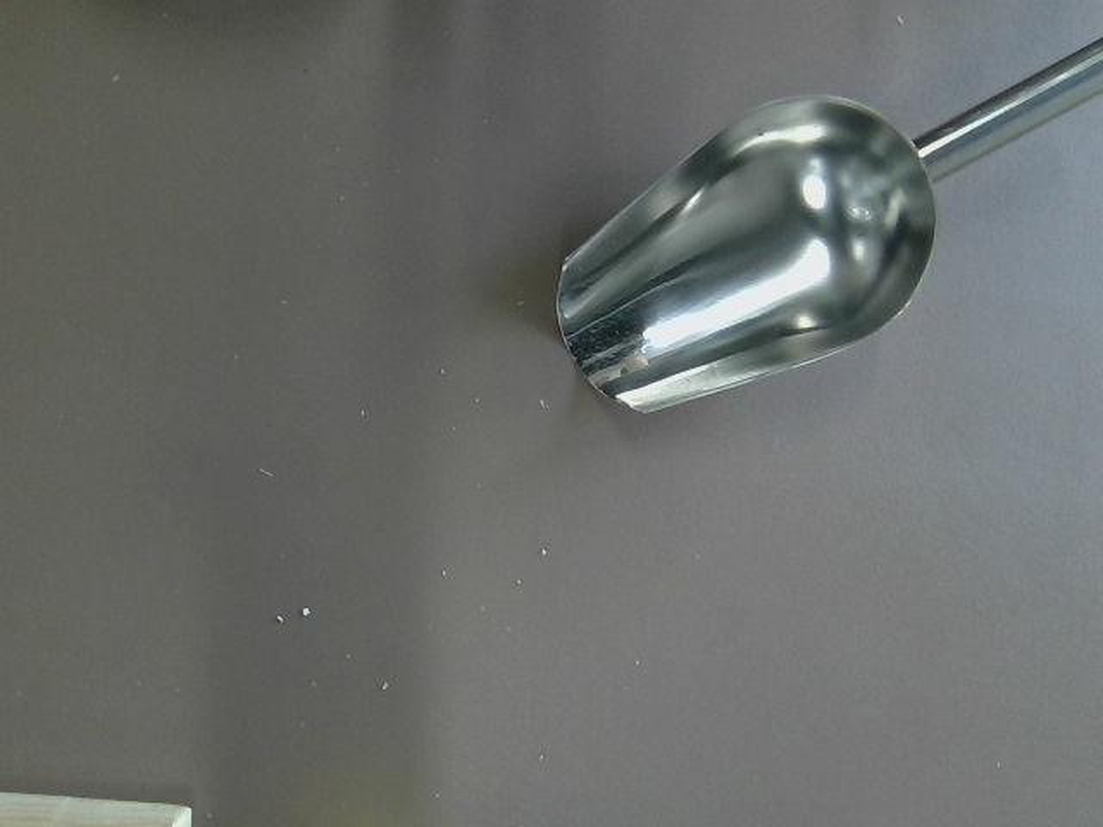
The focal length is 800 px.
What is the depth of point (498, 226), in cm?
33.8
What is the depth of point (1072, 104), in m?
0.300
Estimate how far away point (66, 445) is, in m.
0.331
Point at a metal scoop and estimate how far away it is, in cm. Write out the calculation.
Location: (752, 250)
Edge pixels: (778, 102), (903, 307)
Size in the image = √((903 - 778)² + (307 - 102)²) = 240 px
Real size ≈ 9.2 cm
Distance = focal length × real size / size in the image = 800 × 9.2 / 240 = 30.7 cm
